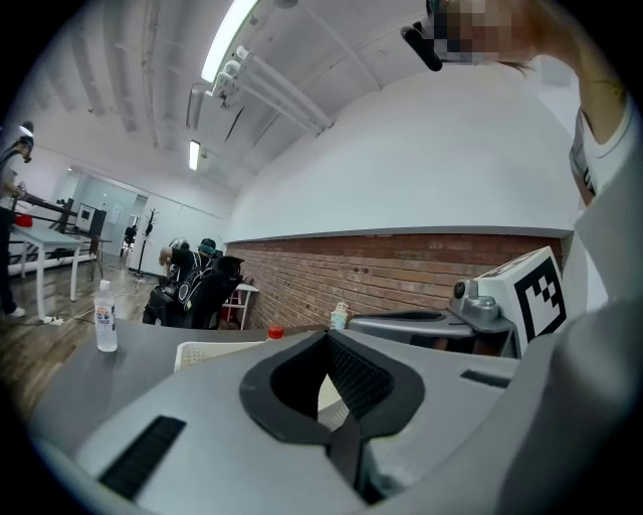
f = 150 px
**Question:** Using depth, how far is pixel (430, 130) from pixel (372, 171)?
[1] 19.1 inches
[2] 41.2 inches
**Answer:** 1

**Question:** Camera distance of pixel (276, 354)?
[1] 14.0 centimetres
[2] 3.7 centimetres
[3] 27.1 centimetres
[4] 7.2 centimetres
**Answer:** 4

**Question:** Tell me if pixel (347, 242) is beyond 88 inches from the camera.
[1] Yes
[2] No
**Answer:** 2

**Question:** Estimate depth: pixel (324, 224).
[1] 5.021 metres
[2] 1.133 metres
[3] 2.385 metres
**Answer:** 2

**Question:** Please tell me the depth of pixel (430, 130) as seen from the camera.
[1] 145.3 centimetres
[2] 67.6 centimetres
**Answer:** 2

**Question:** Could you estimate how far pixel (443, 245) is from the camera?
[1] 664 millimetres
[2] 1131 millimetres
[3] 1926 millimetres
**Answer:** 1

